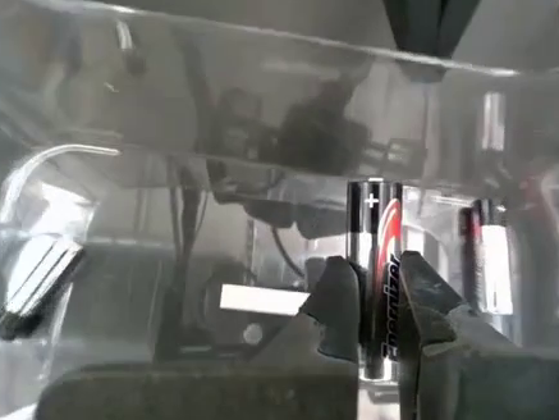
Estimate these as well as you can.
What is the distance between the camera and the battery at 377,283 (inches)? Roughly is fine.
4 inches
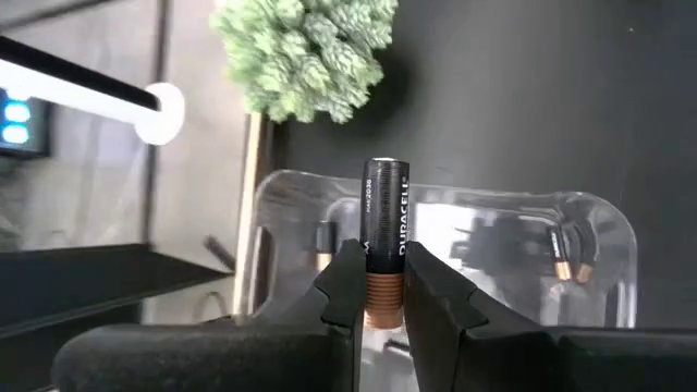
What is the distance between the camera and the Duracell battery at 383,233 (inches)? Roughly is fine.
4 inches
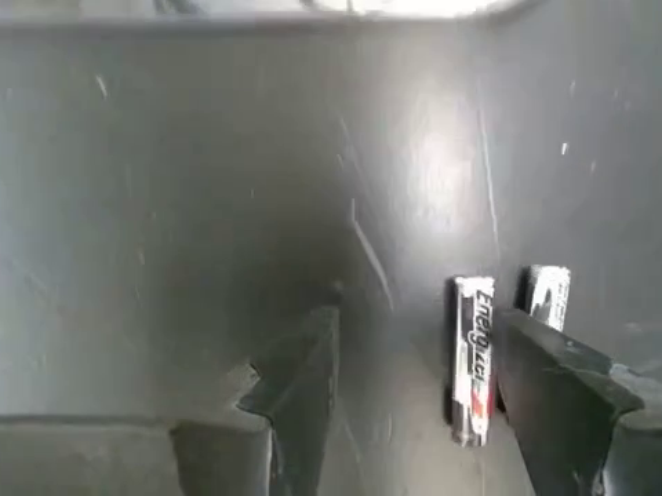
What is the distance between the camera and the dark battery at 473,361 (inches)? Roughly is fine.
4 inches
